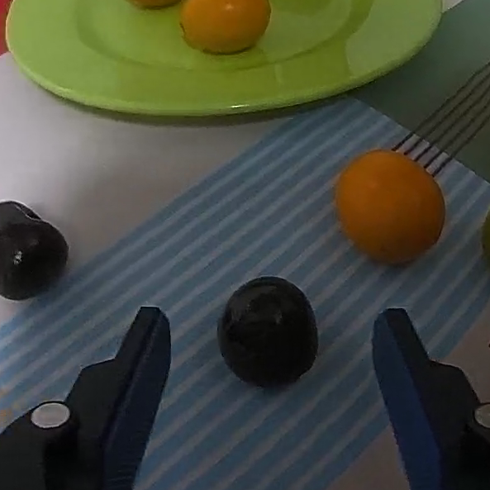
**Toward the green plate at pixel (x=348, y=19): does the orange at pixel (x=389, y=202) go closer to the camera or farther from the camera?**
Farther.

**In this photo, which way must the orange at pixel (x=389, y=202) travel vertically to reach the green plate at pixel (x=348, y=19): up or down?**
Up.

**Would moving the orange at pixel (x=389, y=202) left or right bring it to the horizontal centre of the image?**
Left.

**Would the robot find the orange at pixel (x=389, y=202) too wide for its fingers, which open to 4.5 centimetres?**
Nope.

**To be horizontally centred in the wrist-camera photo, does the green plate at pixel (x=348, y=19) need to move right or left?**
Left.

